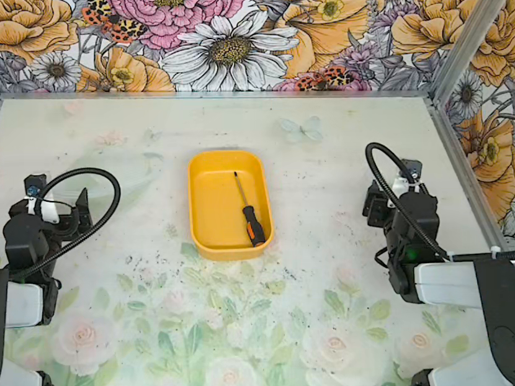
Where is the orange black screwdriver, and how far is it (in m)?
(257, 237), 0.945 m
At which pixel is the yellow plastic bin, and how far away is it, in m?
(218, 225), 0.984 m
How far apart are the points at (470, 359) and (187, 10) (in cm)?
84.3
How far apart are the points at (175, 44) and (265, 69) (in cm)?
24.5
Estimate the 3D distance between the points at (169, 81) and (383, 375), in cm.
81.7
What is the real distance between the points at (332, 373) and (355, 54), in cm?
73.9
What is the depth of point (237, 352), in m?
0.83
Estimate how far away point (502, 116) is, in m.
1.04
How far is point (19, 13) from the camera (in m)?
1.09
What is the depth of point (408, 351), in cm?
84.0
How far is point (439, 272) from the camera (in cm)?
64.9
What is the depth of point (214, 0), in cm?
106.7
